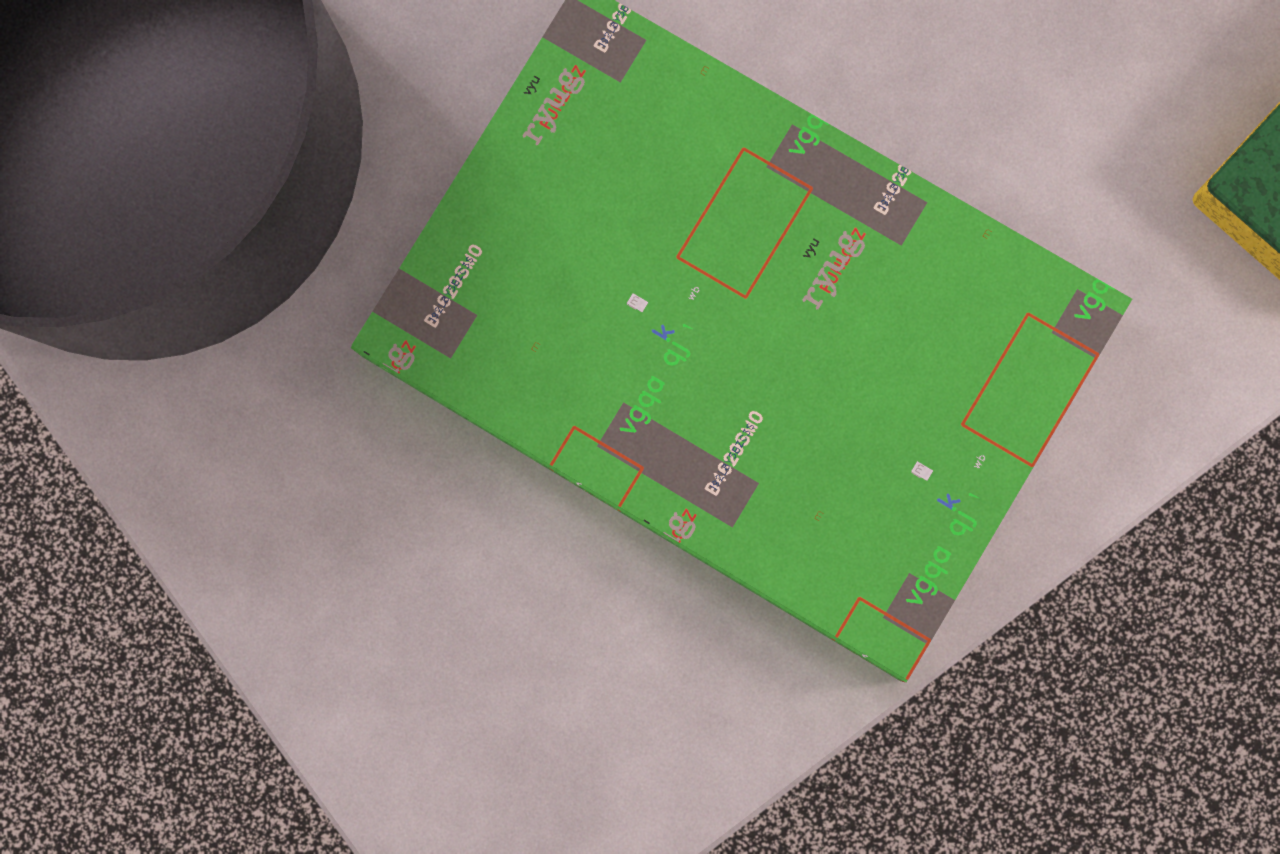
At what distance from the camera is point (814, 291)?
69.3cm

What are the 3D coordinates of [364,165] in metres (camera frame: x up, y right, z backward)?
(0.095, -0.100, -0.729)

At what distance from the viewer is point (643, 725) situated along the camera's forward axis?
27.73 inches

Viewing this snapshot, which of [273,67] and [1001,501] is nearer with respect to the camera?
[1001,501]

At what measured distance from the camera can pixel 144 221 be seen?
2.382 ft

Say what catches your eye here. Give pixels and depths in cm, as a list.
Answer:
- book [742,329]: 69.3 cm

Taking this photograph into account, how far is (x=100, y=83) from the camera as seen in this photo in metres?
0.732

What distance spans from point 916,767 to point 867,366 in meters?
0.791

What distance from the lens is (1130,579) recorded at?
143.4cm

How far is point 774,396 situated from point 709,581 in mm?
71

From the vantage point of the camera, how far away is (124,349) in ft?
2.273

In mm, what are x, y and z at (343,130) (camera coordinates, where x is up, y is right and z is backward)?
(101, -101, -689)

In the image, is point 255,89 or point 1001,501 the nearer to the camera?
point 1001,501

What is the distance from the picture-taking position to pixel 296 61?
73.0 centimetres

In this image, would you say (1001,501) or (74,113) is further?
(74,113)

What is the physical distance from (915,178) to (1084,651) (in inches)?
31.69

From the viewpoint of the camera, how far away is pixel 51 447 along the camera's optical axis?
1475 millimetres

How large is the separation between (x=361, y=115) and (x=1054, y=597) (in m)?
0.843
